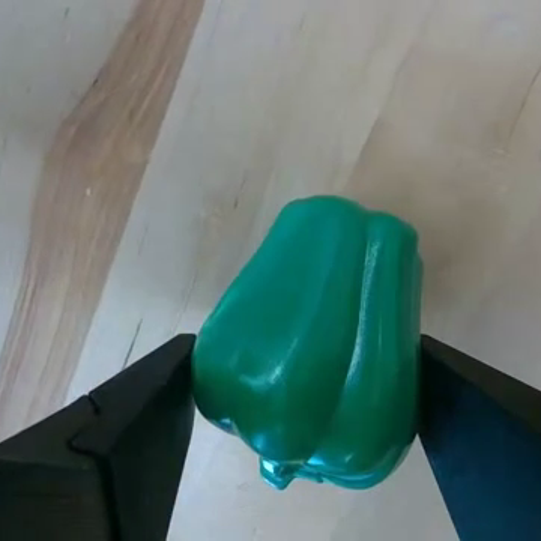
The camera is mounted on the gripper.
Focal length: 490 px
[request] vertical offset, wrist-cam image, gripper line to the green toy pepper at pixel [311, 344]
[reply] Go 1.2 cm up.
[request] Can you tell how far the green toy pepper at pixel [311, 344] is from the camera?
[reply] 9.1 cm or so.
